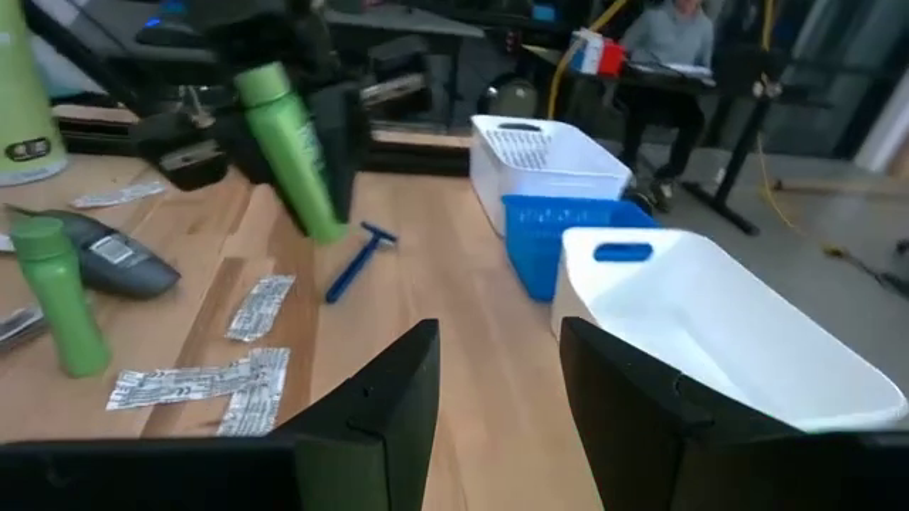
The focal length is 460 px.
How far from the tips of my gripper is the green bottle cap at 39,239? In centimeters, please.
Measured at the fingertips, my distance to the green bottle cap at 39,239 is 27.1 cm.

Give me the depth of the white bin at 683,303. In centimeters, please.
The camera is separated from the white bin at 683,303 by 41.0 cm.

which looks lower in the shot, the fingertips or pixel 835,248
In the shot, the fingertips appear lower than pixel 835,248.

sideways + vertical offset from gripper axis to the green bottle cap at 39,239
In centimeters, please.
To line the gripper up with the green bottle cap at 39,239 in its own frame, it should move 23.5 cm to the left and 2.1 cm down.

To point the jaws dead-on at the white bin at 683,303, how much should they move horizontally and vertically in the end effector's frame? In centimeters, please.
The sideways and vertical offset from the gripper's axis to the white bin at 683,303 is 18.6 cm to the right and 12.8 cm down.

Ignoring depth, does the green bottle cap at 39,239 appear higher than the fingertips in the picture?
Yes.

